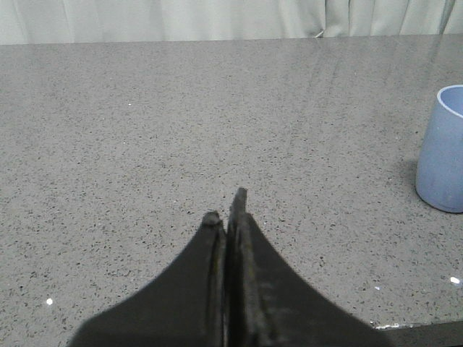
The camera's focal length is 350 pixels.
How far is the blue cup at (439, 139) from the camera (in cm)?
33.5
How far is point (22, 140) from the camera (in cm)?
44.5
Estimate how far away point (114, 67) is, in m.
0.63
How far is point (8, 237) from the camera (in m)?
0.32
